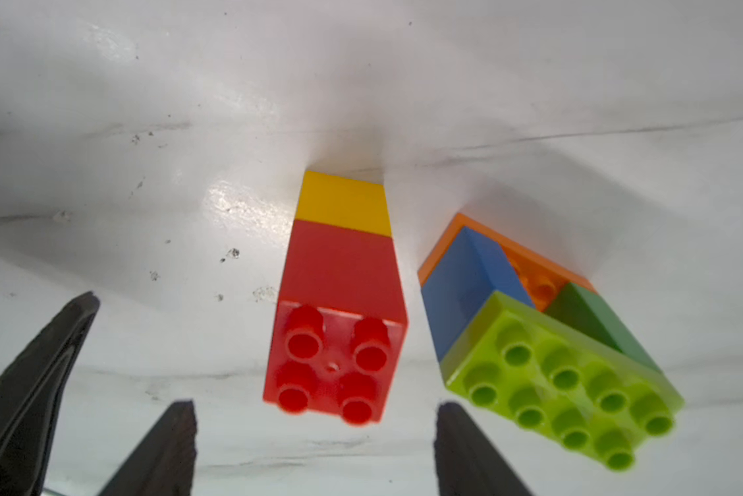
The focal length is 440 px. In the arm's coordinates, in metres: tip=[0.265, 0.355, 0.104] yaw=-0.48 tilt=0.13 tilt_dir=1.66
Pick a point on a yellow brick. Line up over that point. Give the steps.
Yellow brick: at (340, 202)
Spot straight below the gripper: (321, 392)
Error right in the image ≈ 0.003 m
Error up in the image ≈ 0.023 m
Image right, in the arm's axes = (cos(yaw), sin(yaw)) = (cos(-0.48), sin(-0.48)) = (0.887, -0.462)
Image up, in the arm's axes = (-sin(yaw), cos(yaw)) = (0.462, 0.887)
Move = error right · image right + error up · image up = 0.003 · (0.887, -0.462) + 0.023 · (0.462, 0.887) = (0.013, 0.019) m
New position = tip + move = (0.265, 0.355) + (0.013, 0.019) = (0.278, 0.374) m
Distance to move = √(0.013² + 0.019²) = 0.023 m
Lined up already (within 0.02 m)? 0.023 ≥ 0.02, so no
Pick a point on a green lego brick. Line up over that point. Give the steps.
Green lego brick: at (529, 370)
Spot straight below the gripper: (321, 392)
Error right in the image ≈ 0.059 m
Error up in the image ≈ -0.010 m (measured parallel to the ground, though from here the point appears above the landing spot)
Image right, in the arm's axes = (cos(yaw), sin(yaw)) = (cos(-0.48), sin(-0.48)) = (0.887, -0.462)
Image up, in the arm's axes = (-sin(yaw), cos(yaw)) = (0.462, 0.887)
Move = error right · image right + error up · image up = 0.059 · (0.887, -0.462) + (-0.010) · (0.462, 0.887) = (0.048, -0.036) m
New position = tip + move = (0.265, 0.355) + (0.048, -0.036) = (0.313, 0.319) m
Distance to move = √(0.048² + (-0.036)²) = 0.060 m
Lined up already (within 0.02 m)? 0.060 ≥ 0.02, so no
